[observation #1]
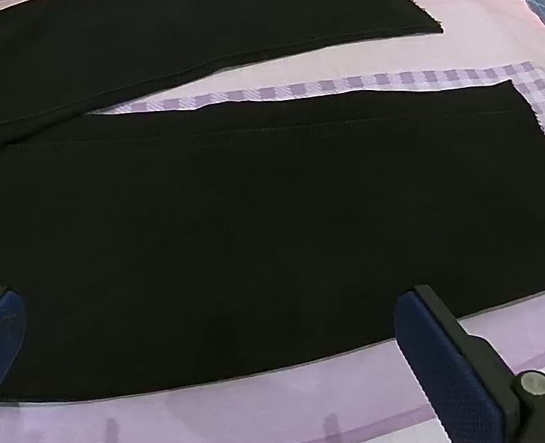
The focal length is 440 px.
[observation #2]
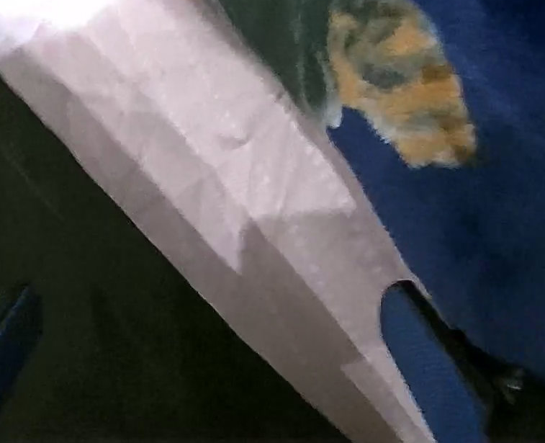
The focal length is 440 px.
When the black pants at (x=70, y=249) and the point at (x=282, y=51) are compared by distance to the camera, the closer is the point at (x=282, y=51).
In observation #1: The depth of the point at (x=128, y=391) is 0.168 meters.
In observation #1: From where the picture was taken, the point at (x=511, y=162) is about 0.267 meters away.
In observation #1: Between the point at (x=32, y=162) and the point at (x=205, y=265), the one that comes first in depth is the point at (x=205, y=265).
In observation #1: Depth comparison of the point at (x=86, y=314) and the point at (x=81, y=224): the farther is the point at (x=81, y=224).
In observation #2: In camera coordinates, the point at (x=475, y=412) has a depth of 0.068 meters.
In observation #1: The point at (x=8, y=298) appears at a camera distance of 0.091 meters.
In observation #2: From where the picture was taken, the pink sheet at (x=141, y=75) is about 0.188 meters away.
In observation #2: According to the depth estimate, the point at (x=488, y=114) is 0.067 meters from the camera.
